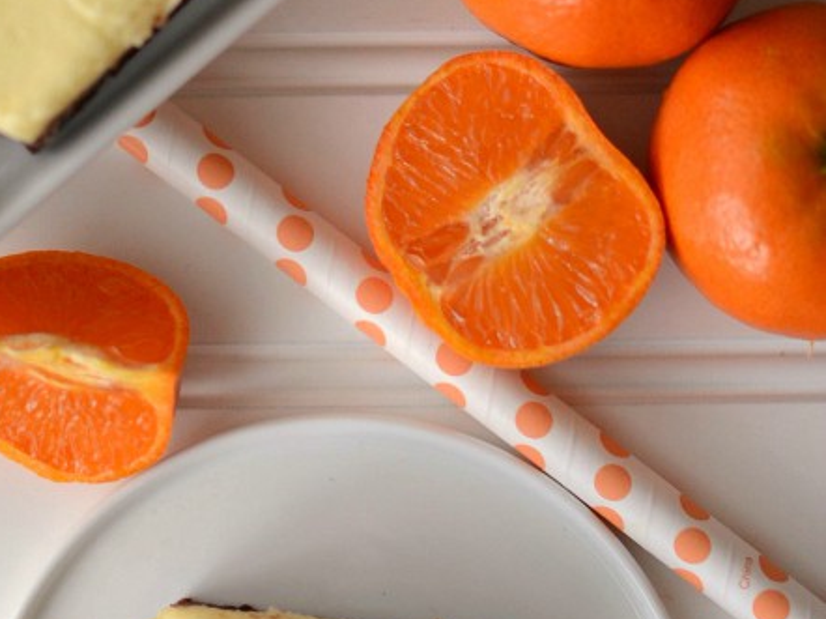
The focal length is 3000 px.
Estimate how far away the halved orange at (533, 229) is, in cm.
54.2
